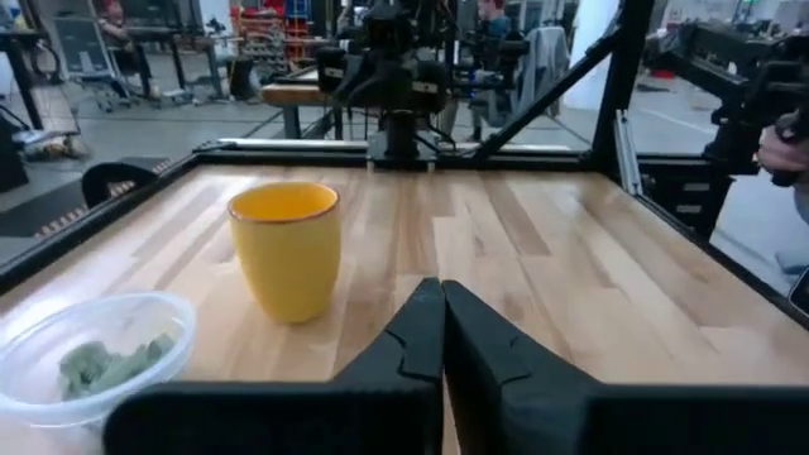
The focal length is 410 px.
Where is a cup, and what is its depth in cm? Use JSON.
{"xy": [287, 247], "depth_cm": 30.2}
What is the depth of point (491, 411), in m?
0.06
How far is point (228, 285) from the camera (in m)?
0.40
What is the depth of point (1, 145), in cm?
272.4
